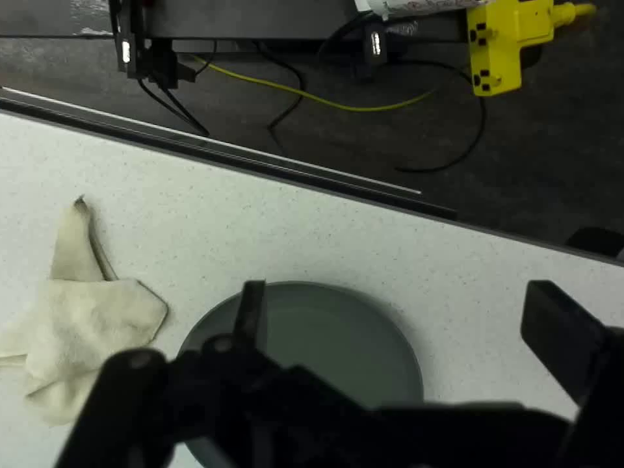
nearer the camera, the white worktop near (x=175, y=227) or the spot at (x=458, y=170) - The white worktop near (x=175, y=227).
est. distance the spot at (x=458, y=170) to the white worktop near (x=175, y=227) - 1.098 metres.
closer one (the spot at (x=561, y=368), the spot at (x=485, y=34)) - The spot at (x=561, y=368).
the spot at (x=17, y=395) depth value - 0.512 metres.
spatial distance the spot at (x=485, y=34) to the spot at (x=49, y=172) - 0.418 metres.
the spot at (x=49, y=172) distance from lens - 0.451 metres.
the spot at (x=220, y=240) depth from viewpoint - 0.468 metres.
